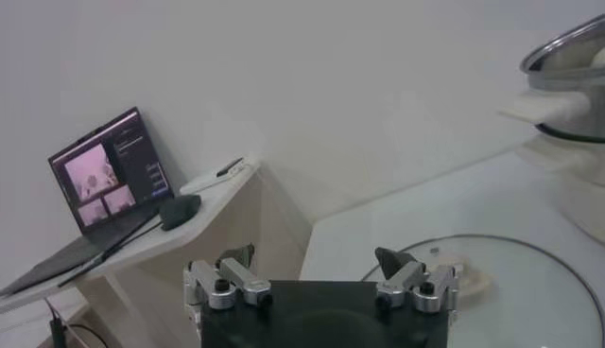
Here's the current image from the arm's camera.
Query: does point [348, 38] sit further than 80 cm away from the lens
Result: No.
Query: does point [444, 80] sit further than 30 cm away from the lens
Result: Yes.
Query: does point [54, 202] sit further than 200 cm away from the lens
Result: No.
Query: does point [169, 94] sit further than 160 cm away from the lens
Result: No.
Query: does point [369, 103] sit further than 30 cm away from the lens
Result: Yes.
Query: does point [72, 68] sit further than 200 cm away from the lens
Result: No.
